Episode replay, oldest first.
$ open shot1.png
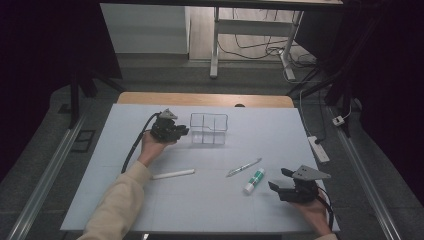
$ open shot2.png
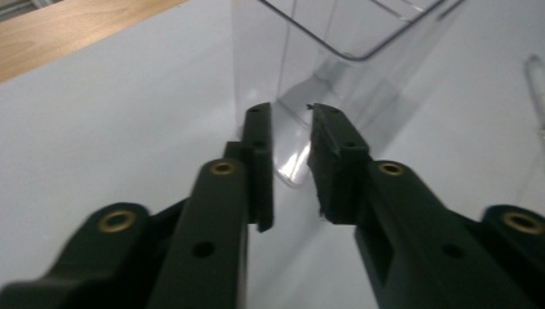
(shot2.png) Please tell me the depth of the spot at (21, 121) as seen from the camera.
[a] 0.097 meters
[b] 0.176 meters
b
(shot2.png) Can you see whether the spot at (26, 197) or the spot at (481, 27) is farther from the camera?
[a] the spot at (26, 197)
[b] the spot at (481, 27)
b
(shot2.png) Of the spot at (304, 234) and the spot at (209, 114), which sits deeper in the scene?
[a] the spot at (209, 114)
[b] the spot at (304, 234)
a
